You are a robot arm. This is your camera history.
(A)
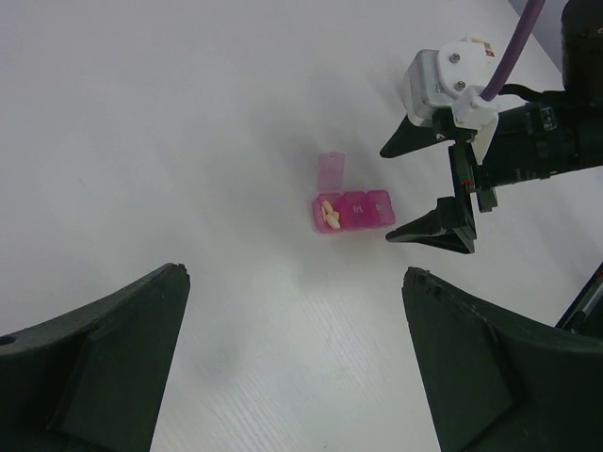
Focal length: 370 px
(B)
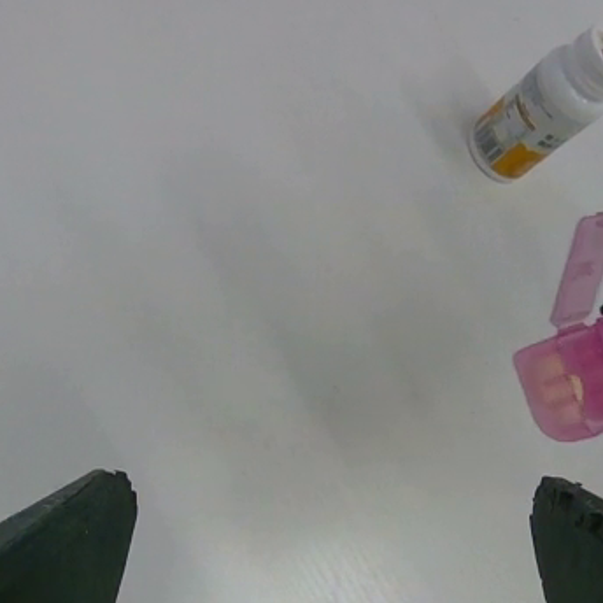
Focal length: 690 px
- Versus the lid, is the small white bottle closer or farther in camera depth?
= farther
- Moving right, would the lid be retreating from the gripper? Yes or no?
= Yes.
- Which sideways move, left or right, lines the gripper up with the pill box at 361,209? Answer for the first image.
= right
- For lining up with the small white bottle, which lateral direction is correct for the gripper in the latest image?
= right
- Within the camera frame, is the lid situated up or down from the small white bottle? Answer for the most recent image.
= down
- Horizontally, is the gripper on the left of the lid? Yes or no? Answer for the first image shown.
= Yes.
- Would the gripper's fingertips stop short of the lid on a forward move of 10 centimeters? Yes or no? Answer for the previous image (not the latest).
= Yes.
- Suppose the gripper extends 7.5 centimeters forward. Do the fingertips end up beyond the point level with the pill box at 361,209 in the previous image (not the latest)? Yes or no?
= No.
